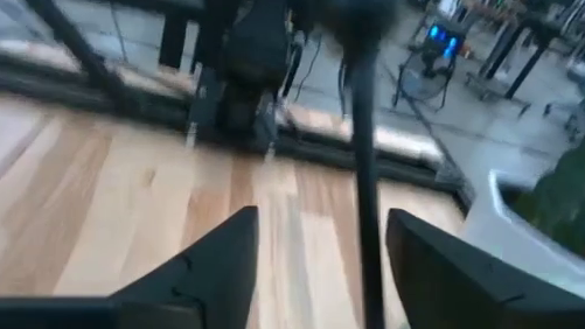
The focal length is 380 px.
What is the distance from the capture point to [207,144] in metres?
0.51

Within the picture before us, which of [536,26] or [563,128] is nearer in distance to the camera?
[536,26]

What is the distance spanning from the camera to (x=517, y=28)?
150.97 inches

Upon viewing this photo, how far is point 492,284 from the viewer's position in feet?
0.21

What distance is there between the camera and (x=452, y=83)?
4.08m

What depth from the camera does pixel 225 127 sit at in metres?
0.51

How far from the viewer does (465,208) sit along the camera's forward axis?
0.58 meters

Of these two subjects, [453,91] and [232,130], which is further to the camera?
[453,91]

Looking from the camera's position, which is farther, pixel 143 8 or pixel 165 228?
pixel 143 8

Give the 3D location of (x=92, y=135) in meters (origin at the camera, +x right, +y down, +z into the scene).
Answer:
(-0.235, -0.034, 0.445)

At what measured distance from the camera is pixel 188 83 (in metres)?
0.60

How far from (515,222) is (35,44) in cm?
64.0

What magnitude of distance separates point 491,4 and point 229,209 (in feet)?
14.64

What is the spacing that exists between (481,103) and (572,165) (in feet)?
12.90

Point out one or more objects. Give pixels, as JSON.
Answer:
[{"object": "thin black stem", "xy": [363, 191]}]

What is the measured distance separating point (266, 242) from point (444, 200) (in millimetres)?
322

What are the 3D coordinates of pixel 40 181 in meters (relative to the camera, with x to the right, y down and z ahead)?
(-0.247, 0.017, 0.369)

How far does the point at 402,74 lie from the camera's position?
3.54 metres
